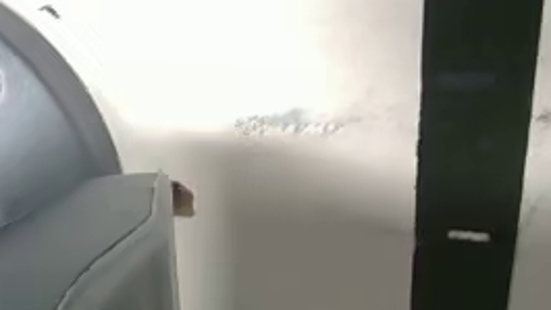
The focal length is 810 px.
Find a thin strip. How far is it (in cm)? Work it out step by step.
Pixel: (477, 130)
Edges: (421, 118), (529, 130)
Apparent span = √((529 − 421)² + (130 − 118)²) = 109 px
Real span ≈ 2.0 cm
Depth = focal length × real span / apparent span = 810 × 2.0 / 109 = 14.9 cm
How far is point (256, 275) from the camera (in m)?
0.187
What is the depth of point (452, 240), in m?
0.167
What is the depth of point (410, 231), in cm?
16.9
